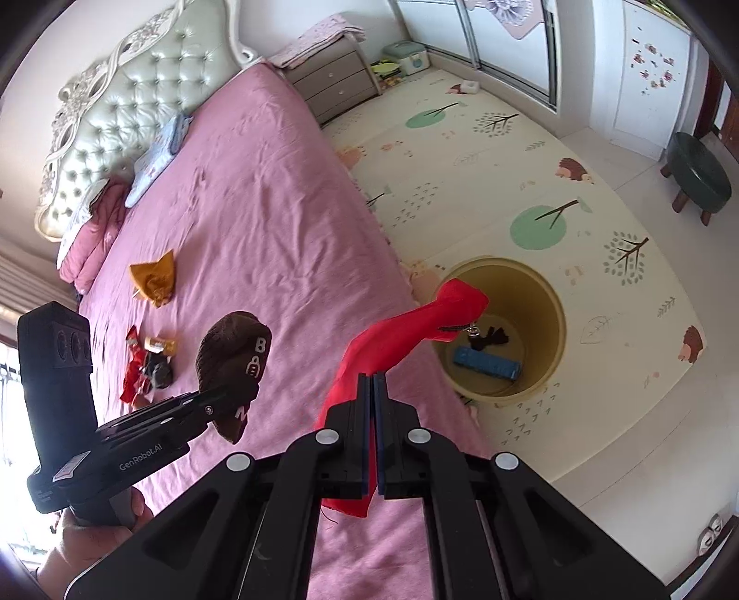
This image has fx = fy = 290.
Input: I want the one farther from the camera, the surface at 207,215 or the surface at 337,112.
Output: The surface at 337,112 is farther.
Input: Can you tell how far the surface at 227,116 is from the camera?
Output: I'd estimate 80.7 centimeters.
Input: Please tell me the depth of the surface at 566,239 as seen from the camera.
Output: It's about 72.0 centimeters away.
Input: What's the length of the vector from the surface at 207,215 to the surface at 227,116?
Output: Around 62.2 centimeters, point to point.
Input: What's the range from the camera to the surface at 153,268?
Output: 50.9 centimeters.
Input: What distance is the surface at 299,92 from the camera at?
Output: Approximately 114.2 centimeters.
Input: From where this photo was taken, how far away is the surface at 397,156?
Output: 107.7 centimeters, roughly.
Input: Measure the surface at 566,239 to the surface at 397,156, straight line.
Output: Looks like 75.5 centimeters.
